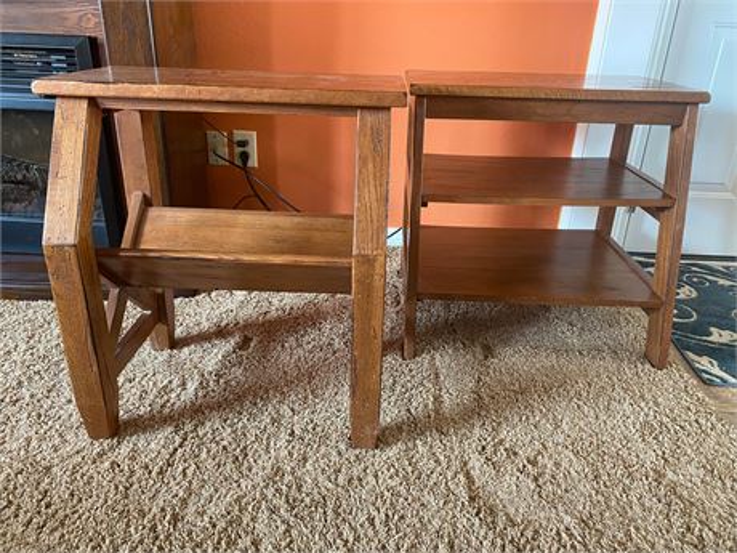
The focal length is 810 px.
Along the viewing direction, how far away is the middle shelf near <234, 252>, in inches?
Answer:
It's roughly 57.0 in from the lens.
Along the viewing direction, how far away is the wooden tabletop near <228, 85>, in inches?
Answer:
It's roughly 51.8 in from the lens.
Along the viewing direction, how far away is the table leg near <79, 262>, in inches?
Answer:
It's roughly 52.1 in from the lens.
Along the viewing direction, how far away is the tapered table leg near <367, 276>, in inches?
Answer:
It's roughly 52.5 in from the lens.
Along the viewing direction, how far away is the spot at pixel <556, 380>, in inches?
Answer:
It's roughly 66.0 in from the lens.
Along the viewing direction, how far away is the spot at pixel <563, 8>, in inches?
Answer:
It's roughly 78.7 in from the lens.
